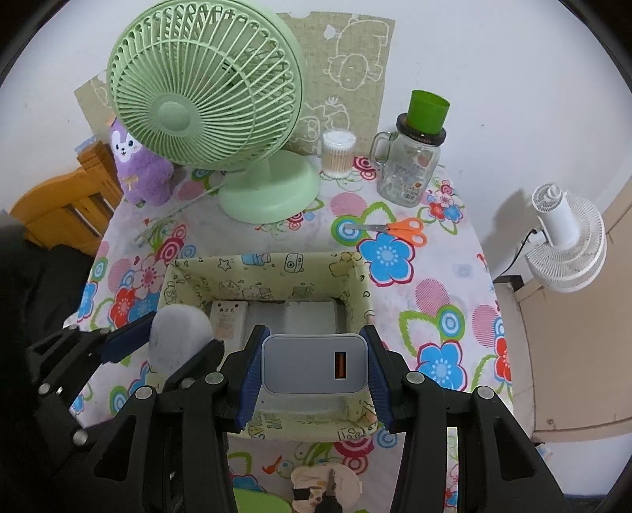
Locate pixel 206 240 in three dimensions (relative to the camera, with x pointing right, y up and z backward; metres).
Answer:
(-0.168, 0.046, -0.352)

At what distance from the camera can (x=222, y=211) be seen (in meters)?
0.379

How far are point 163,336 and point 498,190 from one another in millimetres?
767

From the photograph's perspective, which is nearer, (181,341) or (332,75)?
(181,341)

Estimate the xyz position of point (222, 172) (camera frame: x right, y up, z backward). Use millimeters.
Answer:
(-180, 193, -430)

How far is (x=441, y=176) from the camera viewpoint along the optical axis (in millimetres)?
426

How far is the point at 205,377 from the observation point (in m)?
0.076

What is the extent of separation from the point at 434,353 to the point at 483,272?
16.7 cm

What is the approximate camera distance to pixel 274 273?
0.758 feet

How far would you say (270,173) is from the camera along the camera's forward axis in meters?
0.373

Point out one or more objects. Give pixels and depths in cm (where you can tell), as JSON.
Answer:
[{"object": "grey USB charger", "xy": [314, 365], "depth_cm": 10.0}, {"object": "green desk fan", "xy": [221, 115], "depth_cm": 16.2}, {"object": "case", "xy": [178, 336], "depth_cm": 13.2}, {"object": "white flat block", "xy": [310, 316], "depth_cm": 25.6}, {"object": "white power strip", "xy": [227, 316], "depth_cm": 26.5}, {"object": "beige disc", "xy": [326, 487]}]

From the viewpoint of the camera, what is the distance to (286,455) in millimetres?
216

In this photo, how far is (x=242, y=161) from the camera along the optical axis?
0.253 metres

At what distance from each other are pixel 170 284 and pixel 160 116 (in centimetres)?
16.4

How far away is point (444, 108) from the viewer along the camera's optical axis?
0.722 ft

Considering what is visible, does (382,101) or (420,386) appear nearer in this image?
(420,386)

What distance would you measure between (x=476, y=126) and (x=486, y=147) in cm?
7.1

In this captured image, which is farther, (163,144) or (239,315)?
(239,315)
